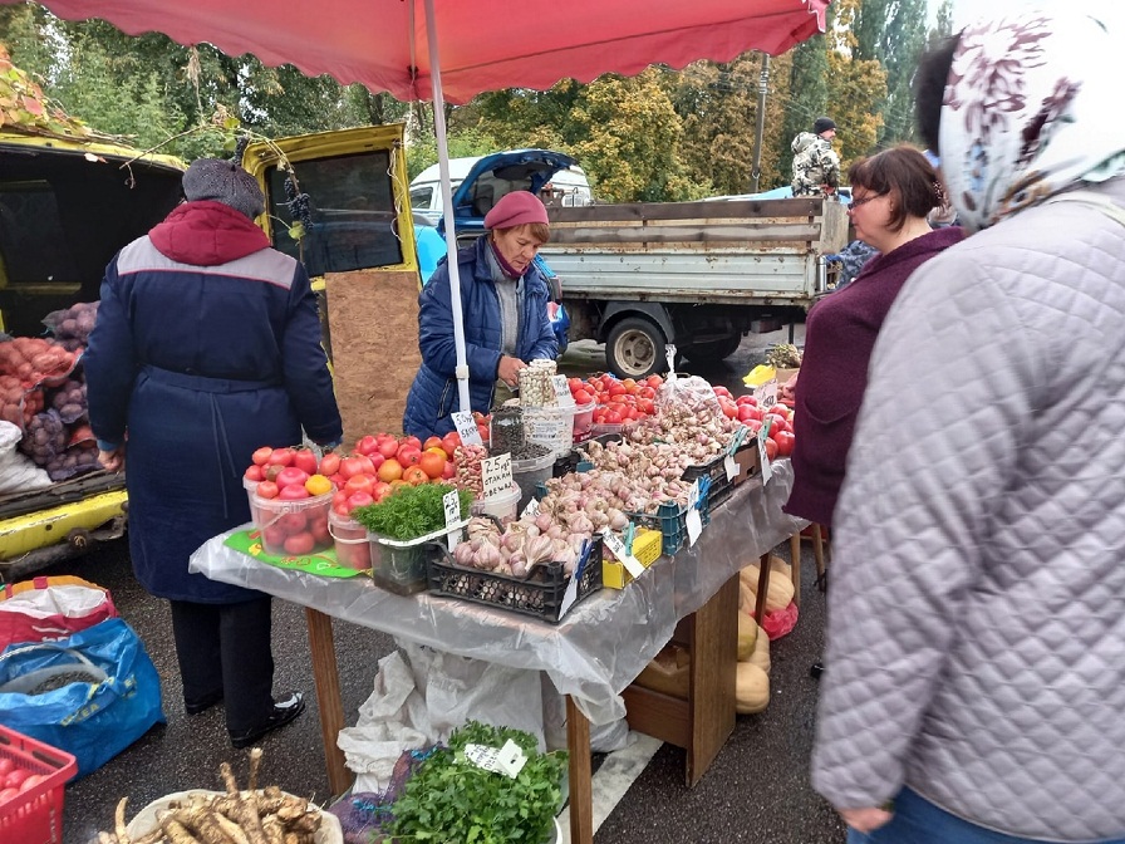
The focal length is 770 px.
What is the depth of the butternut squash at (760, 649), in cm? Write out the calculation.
Edge pixels: (762, 628), (752, 664)
Physical span ≈ 15.7 cm
Apparent span = √((762 - 752)² + (664 - 628)²) = 37 px
Distance = focal length × physical span / apparent span = 770 × 15.7 / 37 = 326.7 cm
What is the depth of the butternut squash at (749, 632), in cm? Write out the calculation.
Edge pixels: (742, 611), (741, 661)
Physical span ≈ 20.8 cm
Apparent span = √((742 - 741)² + (661 - 611)²) = 50 px
Distance = focal length × physical span / apparent span = 770 × 20.8 / 50 = 320.3 cm
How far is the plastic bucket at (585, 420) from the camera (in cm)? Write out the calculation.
Edge pixels: (584, 403), (578, 442)
Physical span ≈ 16.2 cm
Apparent span = √((584 - 578)² + (442 - 403)²) = 39 px
Distance = focal length × physical span / apparent span = 770 × 16.2 / 39 = 319.8 cm
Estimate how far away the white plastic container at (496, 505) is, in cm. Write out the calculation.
Edge pixels: (472, 514), (521, 491)
Physical span ≈ 15.8 cm
Apparent span = √((521 - 472)² + (514 - 491)²) = 54 px
Distance = focal length × physical span / apparent span = 770 × 15.8 / 54 = 225.3 cm
